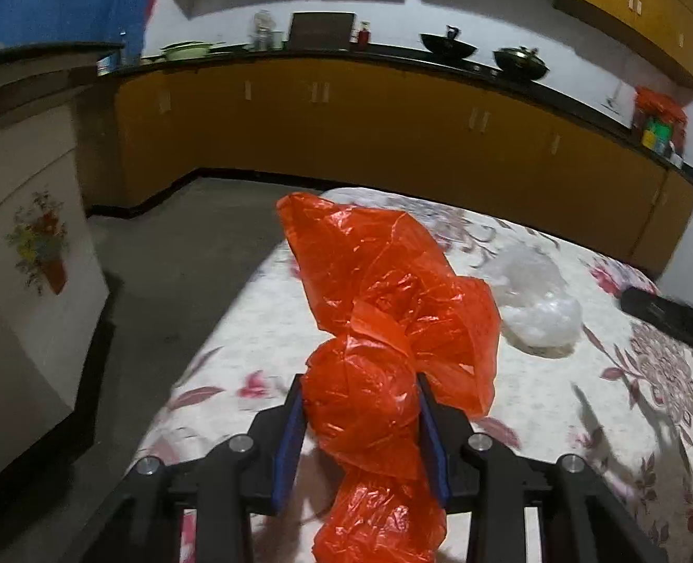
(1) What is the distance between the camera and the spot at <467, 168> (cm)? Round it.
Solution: 143 cm.
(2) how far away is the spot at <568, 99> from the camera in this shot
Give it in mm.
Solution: 1429 mm.
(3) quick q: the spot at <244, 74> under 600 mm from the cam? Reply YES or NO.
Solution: NO.
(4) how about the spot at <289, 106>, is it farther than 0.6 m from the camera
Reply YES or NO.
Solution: YES.
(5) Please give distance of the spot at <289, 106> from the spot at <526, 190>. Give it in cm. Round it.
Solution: 127 cm.
